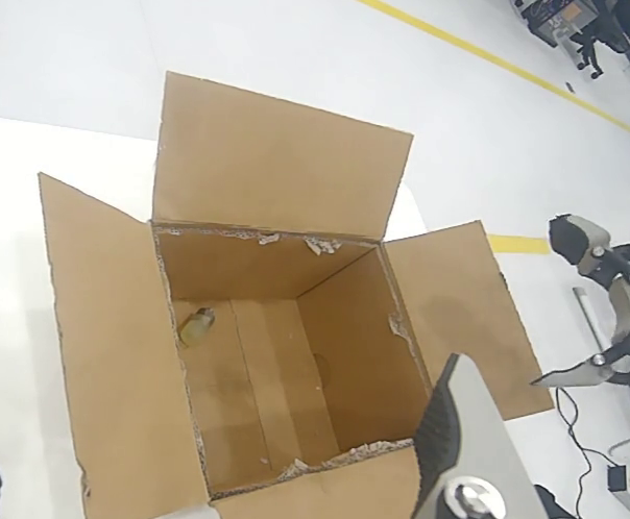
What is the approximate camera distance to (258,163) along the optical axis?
1.540 ft

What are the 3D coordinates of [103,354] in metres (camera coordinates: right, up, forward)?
(-0.131, -0.058, 0.291)

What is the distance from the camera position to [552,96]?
4.934 meters

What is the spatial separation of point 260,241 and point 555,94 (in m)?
5.171

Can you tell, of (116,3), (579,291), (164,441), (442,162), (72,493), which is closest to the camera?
(164,441)

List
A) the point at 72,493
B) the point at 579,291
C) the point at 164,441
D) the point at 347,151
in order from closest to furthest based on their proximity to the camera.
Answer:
the point at 164,441 < the point at 72,493 < the point at 347,151 < the point at 579,291

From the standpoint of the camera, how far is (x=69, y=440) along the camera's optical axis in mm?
427

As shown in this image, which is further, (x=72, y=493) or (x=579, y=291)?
(x=579, y=291)

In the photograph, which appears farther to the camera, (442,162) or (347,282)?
(442,162)

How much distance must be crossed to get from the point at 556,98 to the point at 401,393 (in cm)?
505.9

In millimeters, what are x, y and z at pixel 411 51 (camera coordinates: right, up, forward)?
(547, 1207, 3269)

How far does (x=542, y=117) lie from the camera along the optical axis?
4435 mm

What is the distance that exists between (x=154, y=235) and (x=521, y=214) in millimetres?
3175

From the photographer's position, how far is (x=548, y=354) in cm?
274.3

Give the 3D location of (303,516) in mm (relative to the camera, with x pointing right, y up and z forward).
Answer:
(-6, -194, 361)

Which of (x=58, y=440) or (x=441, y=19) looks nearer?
(x=58, y=440)

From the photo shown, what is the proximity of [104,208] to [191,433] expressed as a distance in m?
0.178

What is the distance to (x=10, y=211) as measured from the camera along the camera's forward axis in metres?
0.498

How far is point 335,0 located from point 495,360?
2740 millimetres

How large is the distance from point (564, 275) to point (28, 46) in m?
3.116

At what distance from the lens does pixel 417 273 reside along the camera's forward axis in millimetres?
621

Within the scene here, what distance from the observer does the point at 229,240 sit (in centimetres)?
48.2

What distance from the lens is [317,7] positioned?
271.3 cm
